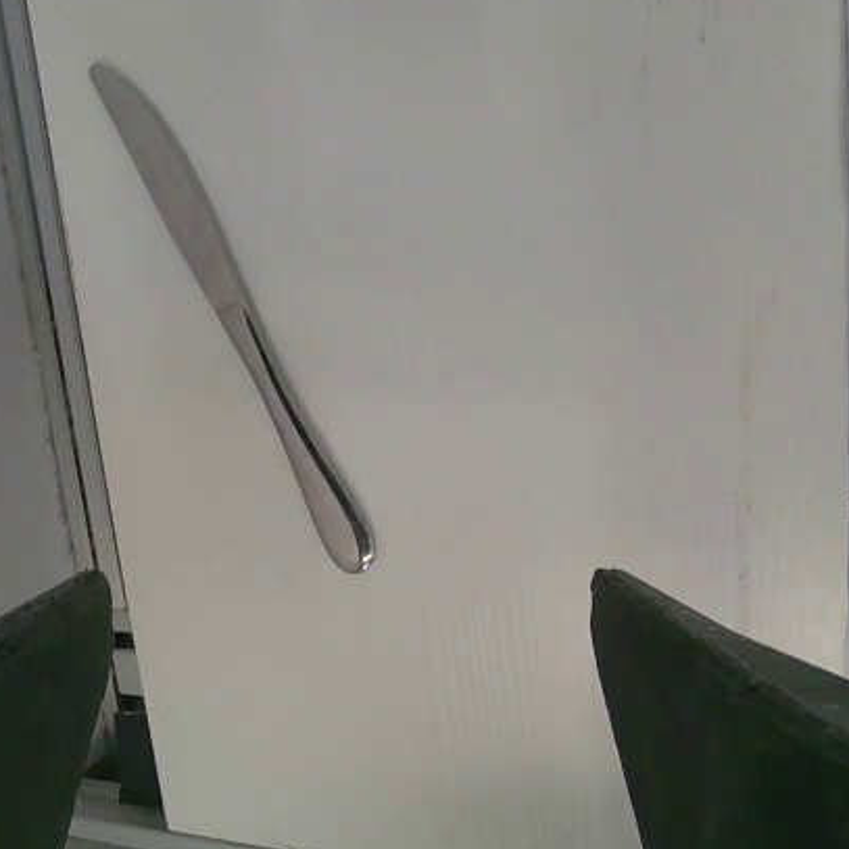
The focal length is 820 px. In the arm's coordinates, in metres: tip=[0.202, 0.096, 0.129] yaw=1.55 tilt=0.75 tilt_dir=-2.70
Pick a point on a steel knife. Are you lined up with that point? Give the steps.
Steel knife: at (240, 322)
Where the gripper would land if it went straight down: (496, 471)
Offset right in the image ≈ -0.087 m
Offset up in the image ≈ 0.046 m
Image right, in the arm's axes = (cos(yaw), sin(yaw)) = (cos(1.55), sin(1.55)) = (0.021, 1.000)
Image up, in the arm's axes = (-sin(yaw), cos(yaw)) = (-1.000, 0.021)
Move = offset right × image right + offset up × image up = -0.087 × (0.021, 1.000) + 0.046 × (-1.000, 0.021) = (-0.048, -0.086) m
Goal = tip + move = (0.202, 0.096) + (-0.048, -0.086) = (0.154, 0.010) m
Distance to move = √((-0.048)² + (-0.086)²) = 0.098 m
Lined up (within 0.02 m)? 0.098 ≥ 0.02, so no
